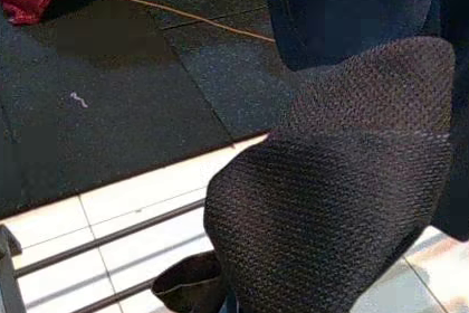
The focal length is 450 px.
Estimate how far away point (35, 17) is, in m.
1.176
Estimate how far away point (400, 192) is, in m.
0.072
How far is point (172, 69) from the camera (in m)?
1.131
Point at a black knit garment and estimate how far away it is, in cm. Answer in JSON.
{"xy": [316, 209], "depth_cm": 7.3}
